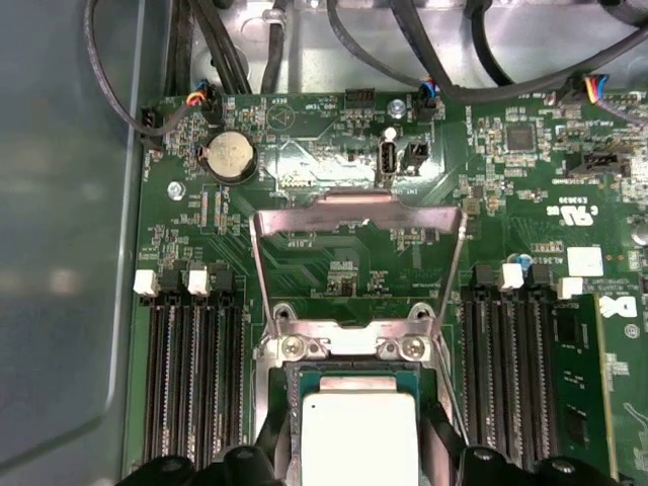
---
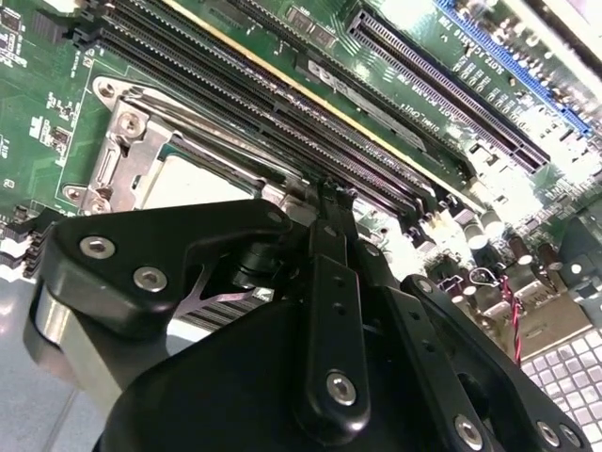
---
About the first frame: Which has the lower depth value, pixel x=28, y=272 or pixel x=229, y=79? Pixel x=28, y=272
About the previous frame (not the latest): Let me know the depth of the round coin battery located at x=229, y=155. 6.6 in
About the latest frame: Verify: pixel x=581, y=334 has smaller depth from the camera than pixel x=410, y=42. Nope
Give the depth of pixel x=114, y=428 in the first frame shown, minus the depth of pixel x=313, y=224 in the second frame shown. 1.0 in
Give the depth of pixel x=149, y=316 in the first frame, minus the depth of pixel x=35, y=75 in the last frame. 1.1 in
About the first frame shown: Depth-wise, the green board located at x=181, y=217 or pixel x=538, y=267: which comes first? Pixel x=538, y=267
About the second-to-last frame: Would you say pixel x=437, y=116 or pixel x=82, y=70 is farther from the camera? Pixel x=437, y=116
